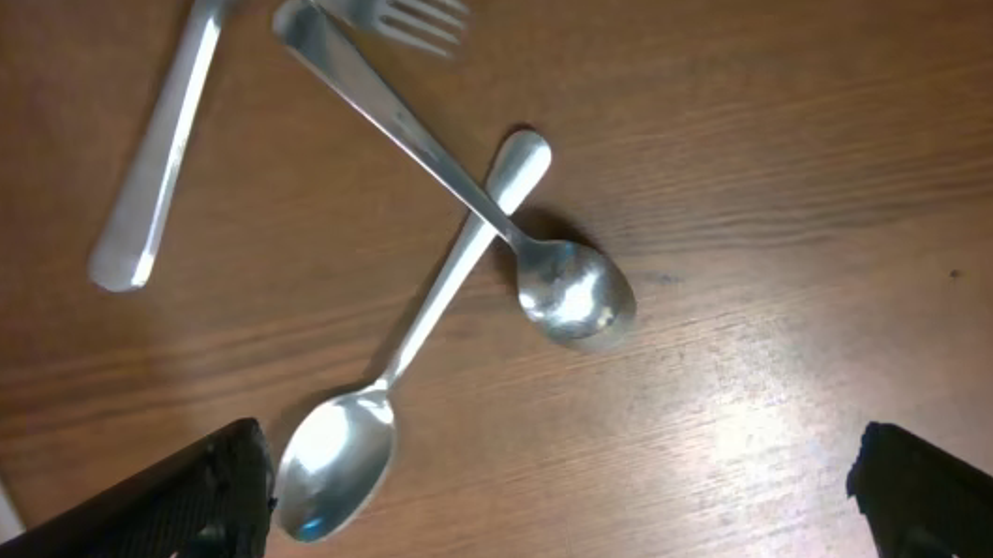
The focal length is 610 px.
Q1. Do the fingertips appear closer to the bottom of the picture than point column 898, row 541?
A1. no

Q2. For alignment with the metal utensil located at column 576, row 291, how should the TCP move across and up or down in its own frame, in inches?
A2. 0.2in to the right / 2.4in down

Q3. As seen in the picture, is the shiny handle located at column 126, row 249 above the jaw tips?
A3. yes

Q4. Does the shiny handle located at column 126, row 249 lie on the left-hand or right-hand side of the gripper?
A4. left

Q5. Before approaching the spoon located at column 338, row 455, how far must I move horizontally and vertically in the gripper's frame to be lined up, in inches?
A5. 3.8in to the left / 4.9in down

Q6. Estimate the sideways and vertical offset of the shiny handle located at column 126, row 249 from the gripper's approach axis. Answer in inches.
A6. 6.6in to the left / 1.3in down

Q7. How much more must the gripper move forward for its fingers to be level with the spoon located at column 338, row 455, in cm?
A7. approximately 12.3cm

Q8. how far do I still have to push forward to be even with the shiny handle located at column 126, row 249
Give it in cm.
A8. approximately 13.4cm

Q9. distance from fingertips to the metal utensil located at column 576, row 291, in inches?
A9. approximately 6.5in

